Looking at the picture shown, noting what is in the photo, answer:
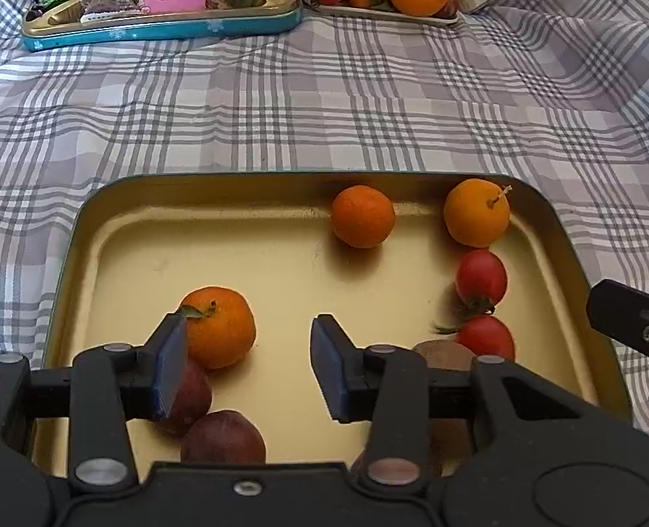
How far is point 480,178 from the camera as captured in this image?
0.318m

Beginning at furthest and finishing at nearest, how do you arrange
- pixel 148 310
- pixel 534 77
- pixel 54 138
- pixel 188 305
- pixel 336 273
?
pixel 534 77 → pixel 54 138 → pixel 336 273 → pixel 148 310 → pixel 188 305

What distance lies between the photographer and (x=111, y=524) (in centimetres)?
5.1

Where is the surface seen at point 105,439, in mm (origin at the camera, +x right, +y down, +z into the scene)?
(-32, 28, 67)

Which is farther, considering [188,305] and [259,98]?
[259,98]

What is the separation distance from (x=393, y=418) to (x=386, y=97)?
373mm

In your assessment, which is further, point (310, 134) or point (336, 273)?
point (310, 134)

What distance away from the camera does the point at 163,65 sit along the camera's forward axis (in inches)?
16.16

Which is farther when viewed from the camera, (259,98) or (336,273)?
(259,98)

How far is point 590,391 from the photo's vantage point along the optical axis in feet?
0.883

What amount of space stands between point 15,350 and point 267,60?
1.080 ft

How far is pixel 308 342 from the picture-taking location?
27.1cm

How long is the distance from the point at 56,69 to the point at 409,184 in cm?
34.3

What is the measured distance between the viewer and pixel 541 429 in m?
0.072

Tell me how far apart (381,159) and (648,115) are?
299 mm

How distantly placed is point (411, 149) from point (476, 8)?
334 millimetres

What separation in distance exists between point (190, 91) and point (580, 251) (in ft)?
1.125

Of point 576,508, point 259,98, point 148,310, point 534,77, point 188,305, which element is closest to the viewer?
point 576,508

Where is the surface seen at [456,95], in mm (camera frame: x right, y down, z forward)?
(128, -154, 437)

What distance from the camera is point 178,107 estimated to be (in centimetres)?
37.7

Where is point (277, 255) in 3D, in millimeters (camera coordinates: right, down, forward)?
(-29, -5, 302)

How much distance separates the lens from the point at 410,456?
2.73 inches

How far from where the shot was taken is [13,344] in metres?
0.260
